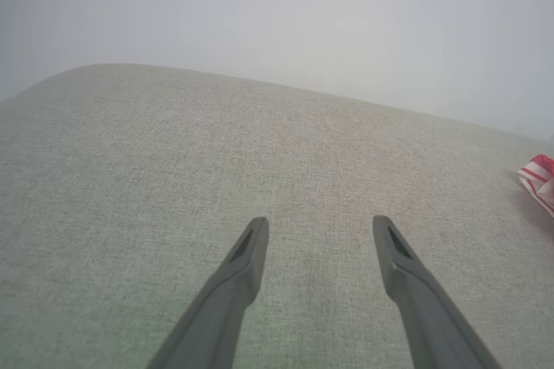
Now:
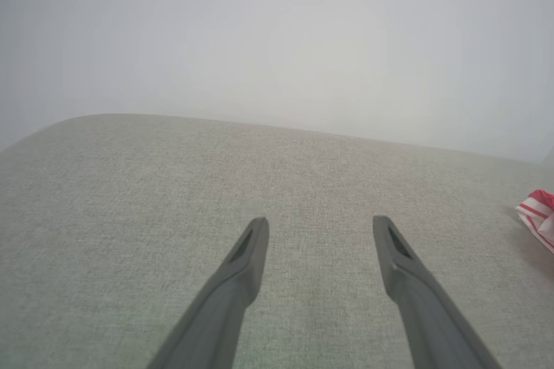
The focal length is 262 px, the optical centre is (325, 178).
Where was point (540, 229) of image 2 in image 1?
[539, 191]
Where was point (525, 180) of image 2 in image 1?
[528, 150]
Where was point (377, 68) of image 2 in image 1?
[391, 35]
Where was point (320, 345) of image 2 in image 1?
[337, 268]
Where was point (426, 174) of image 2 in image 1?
[435, 138]
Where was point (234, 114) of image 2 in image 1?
[244, 76]
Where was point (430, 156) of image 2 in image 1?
[439, 122]
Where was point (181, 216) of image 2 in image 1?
[206, 158]
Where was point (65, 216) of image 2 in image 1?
[95, 152]
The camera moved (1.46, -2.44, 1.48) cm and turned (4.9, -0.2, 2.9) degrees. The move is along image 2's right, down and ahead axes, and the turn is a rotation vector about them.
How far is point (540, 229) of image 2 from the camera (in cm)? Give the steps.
Match in image 1: (539, 191)
Lens distortion: too large to triangulate
Estimated depth ≈ 25.2 cm
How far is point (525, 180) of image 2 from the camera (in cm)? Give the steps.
Match in image 1: (528, 150)
Lens distortion: small
Corrected for the turn = (528, 150) rotated by (-4.9, 0.2, -2.9) degrees = (527, 162)
Shift in y = 162 - 180 = -18 px
Pixels from centre = 162 - 178 = -16 px
Depth = (focal length · move down - pixels from centre · move ahead) / shift = (262 · (-2.44) - (-16) · 1.48) / (-18) = (-639.28 - (-23.68)) / (-18) = -615.6 / (-18) = 34.2 cm
